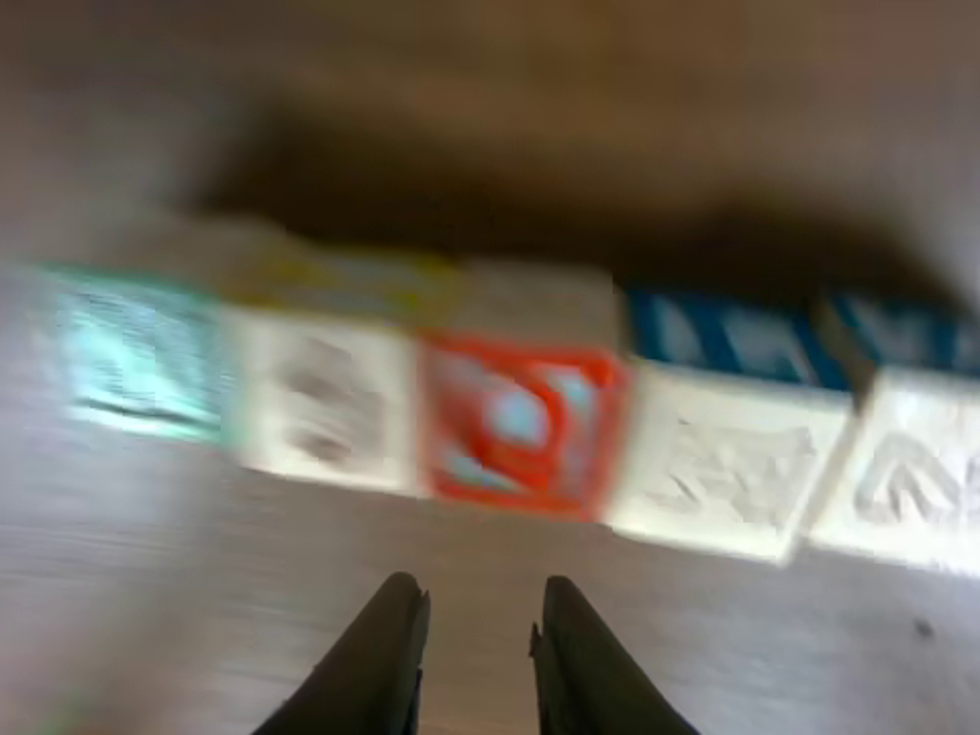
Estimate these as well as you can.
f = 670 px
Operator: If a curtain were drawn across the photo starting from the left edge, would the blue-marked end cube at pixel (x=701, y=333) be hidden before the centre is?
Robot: no
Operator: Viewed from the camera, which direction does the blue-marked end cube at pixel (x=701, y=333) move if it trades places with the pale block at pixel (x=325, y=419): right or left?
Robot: left
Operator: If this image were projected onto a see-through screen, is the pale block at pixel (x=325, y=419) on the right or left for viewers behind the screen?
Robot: right
